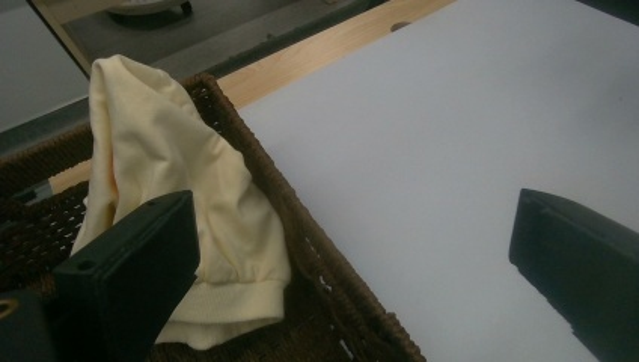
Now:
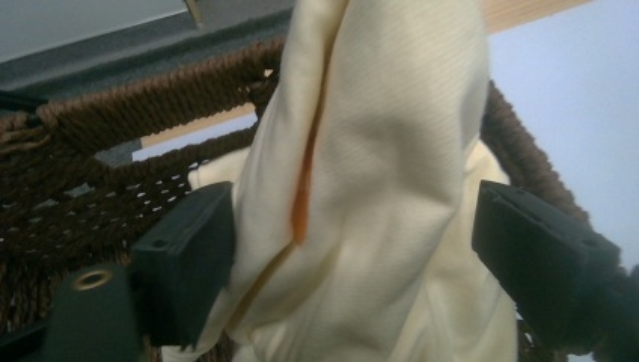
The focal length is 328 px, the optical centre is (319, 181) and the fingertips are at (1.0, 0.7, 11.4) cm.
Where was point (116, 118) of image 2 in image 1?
[24, 168]
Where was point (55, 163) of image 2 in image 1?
out of view
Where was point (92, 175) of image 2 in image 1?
[13, 211]
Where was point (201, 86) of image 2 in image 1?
[75, 142]
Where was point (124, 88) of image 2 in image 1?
[26, 150]
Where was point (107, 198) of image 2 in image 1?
[27, 229]
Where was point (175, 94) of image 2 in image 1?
[60, 149]
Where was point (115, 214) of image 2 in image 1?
[35, 243]
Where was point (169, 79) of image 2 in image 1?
[54, 141]
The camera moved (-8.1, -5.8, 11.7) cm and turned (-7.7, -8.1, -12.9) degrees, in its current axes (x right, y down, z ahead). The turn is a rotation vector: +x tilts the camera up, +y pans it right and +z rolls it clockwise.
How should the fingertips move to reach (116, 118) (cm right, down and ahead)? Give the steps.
Same point in image 1: (24, 168)
Lens distortion: small
Without the rotation = (24, 168) rotated by (7.7, 8.1, 12.9) degrees = (106, 71)
Parallax in y = 71 - 118 = -47 px
Pixels from centre = 71 - 181 = -110 px
Depth = (focal length · move down - pixels from centre · move ahead) / parallax = (328 · (-5.8) - (-110) · 11.7) / (-47) = (-1902.4 - (-1287)) / (-47) = -615.4 / (-47) = 13.1 cm
Right of the camera = (x - centre x) · depth / focal length = (116 - 319) · 13.1 / 328 = -8.1 cm
Down from the camera = (y - centre y) · depth / focal length = (118 - 181) · 13.1 / 328 = -2.5 cm
Offset = (right, down, depth) - fingertips = (-8.1, -2.5, 13.1) - (1.0, 0.7, 11.4) = (-9.1, -3.2, 1.7) cm
Between the fingers? no
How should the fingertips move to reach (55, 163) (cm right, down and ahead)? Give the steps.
Same point in image 1: out of view, so can't triangulate
Estimated depth ≈ 14.6 cm
Right of the camera = (x - centre x) · depth / focal length = (55 - 319) · 14.6 / 328 = -11.8 cm
Down from the camera = (y - centre y) · depth / focal length = (163 - 181) · 14.6 / 328 = -0.8 cm
Offset = (right, down, depth) - fingertips = (-11.8, -0.8, 14.6) - (1.0, 0.7, 11.4) = (-12.8, -1.5, 3.2) cm
Between the fingers? no
